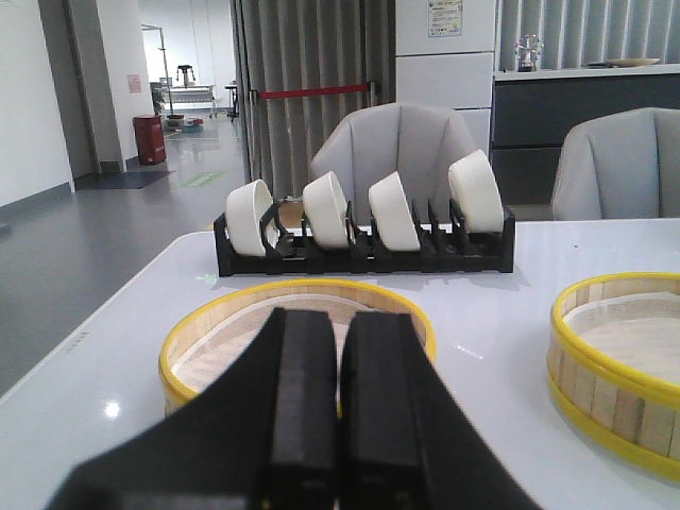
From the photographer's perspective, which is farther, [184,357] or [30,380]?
[30,380]

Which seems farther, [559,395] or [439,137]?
[439,137]

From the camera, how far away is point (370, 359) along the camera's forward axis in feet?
0.31

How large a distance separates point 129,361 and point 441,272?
403mm

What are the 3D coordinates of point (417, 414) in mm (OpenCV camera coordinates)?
(12, 28, 81)

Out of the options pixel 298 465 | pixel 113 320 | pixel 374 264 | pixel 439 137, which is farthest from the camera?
pixel 439 137

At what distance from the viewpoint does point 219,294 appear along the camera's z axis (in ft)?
2.22

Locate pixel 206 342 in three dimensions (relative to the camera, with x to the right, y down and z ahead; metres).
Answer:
(-0.124, 0.103, 0.483)

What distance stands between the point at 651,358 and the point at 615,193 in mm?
703

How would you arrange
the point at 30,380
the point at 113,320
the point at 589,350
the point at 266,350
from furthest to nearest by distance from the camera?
the point at 113,320, the point at 30,380, the point at 589,350, the point at 266,350

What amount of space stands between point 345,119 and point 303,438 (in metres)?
1.62

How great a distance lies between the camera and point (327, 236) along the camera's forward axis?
0.72 m

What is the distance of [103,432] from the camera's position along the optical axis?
421 mm

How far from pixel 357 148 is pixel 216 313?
3.827 ft

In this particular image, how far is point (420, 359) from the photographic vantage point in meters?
0.10

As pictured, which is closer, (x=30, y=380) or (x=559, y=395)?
(x=559, y=395)

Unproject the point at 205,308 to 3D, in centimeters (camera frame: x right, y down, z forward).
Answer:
(-12.6, 7.2, 48.6)

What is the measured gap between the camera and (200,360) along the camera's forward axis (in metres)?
0.47

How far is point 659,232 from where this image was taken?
83.8 cm

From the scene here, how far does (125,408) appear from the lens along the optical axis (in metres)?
0.45

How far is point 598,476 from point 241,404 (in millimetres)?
360

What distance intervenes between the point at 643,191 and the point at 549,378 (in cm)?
77.6

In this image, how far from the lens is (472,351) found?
51.4 centimetres
